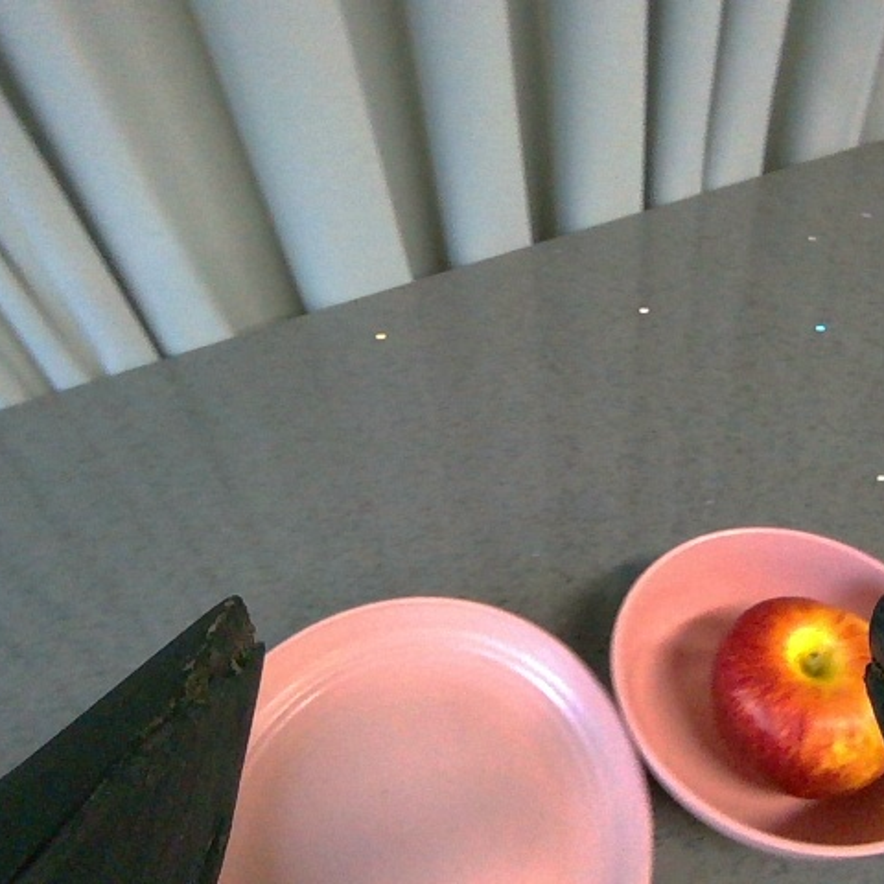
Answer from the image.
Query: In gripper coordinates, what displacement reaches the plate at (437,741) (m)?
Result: 0.028 m left; 0.204 m down; 0.140 m forward.
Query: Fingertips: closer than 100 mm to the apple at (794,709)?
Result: No.
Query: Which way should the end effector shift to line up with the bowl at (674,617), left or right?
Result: Right.
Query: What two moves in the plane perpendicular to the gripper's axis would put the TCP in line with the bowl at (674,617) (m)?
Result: 0.079 m right; 0.162 m down.
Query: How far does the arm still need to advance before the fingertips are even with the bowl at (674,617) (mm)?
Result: 173 mm.
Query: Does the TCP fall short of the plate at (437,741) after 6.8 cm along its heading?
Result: Yes.
